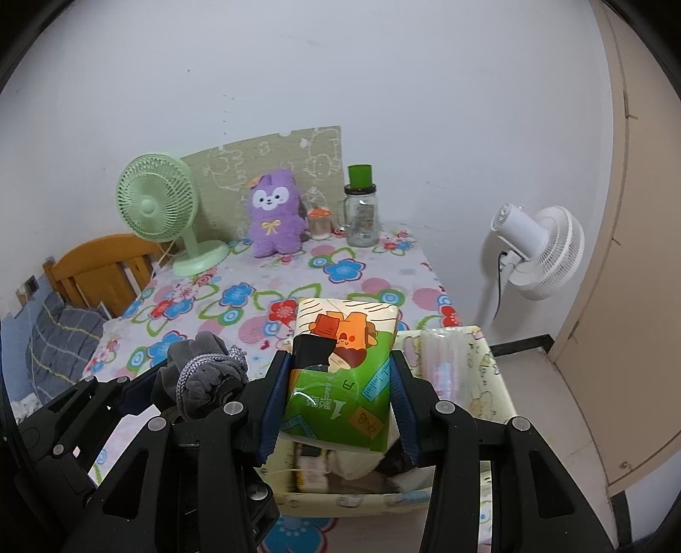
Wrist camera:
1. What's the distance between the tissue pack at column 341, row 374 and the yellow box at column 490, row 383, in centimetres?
approximately 15.9 cm
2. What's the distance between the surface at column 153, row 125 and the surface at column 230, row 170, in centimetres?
approximately 30.9 cm
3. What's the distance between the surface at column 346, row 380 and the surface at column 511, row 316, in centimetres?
approximately 113.8 cm
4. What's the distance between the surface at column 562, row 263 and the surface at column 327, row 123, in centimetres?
approximately 66.8 cm
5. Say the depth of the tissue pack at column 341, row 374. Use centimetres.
approximately 10.7 cm
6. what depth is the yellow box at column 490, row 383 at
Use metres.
approximately 0.189 m
